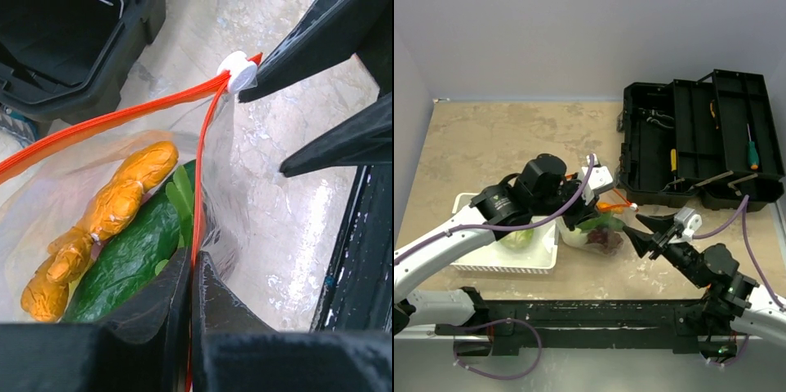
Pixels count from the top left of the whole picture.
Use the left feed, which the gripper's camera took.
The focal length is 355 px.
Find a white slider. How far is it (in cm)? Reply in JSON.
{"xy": [238, 70], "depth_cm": 14.3}
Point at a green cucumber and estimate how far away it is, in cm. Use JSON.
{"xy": [130, 256], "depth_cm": 19.3}
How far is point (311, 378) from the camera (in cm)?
3.0
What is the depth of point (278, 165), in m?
0.397
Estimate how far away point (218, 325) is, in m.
0.074
